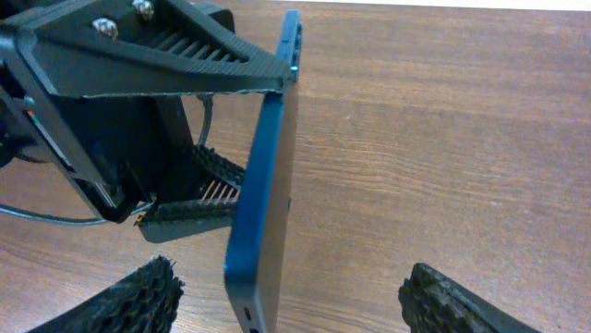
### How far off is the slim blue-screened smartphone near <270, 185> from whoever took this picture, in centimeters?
8.2 centimeters.

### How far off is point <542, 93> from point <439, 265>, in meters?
0.227 meters.

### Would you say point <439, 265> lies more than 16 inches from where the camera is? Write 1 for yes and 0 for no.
0

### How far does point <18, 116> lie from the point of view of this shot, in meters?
0.118 meters.

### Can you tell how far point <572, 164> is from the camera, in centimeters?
30.8 centimeters.

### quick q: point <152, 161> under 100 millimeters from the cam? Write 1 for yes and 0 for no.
0

